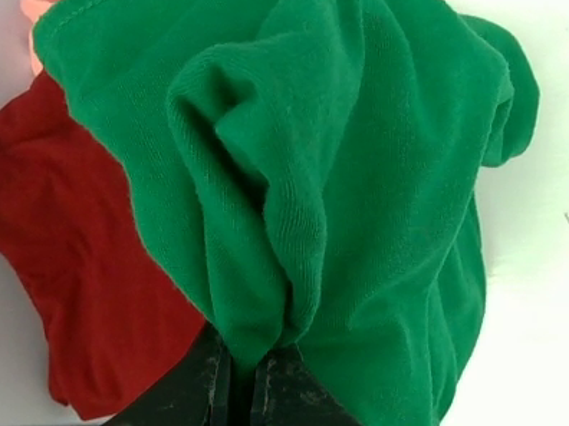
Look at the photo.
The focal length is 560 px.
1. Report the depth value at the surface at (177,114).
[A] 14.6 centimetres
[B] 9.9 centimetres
B
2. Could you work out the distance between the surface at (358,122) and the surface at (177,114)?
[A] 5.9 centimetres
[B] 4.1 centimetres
B
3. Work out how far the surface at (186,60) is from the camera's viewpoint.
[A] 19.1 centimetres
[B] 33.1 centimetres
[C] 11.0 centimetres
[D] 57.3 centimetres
C
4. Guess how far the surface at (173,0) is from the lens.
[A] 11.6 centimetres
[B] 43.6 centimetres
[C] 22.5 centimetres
A
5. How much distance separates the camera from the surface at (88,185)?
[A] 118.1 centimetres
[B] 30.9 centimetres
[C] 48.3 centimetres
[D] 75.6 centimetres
B
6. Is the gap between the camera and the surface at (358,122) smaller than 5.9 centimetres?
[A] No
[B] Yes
A
